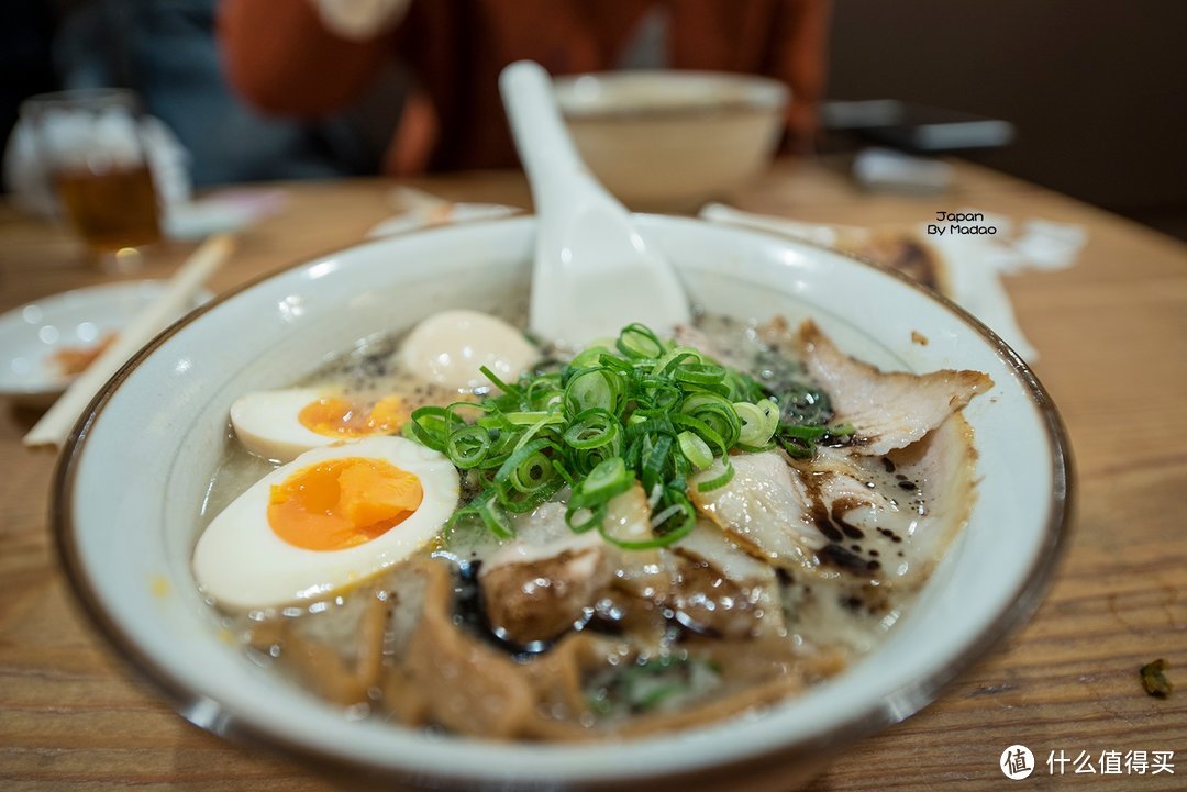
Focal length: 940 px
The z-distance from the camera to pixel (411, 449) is 20.3 cm.
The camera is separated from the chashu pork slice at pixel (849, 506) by 18.7 cm.
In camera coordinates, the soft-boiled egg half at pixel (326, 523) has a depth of 18.8 cm.
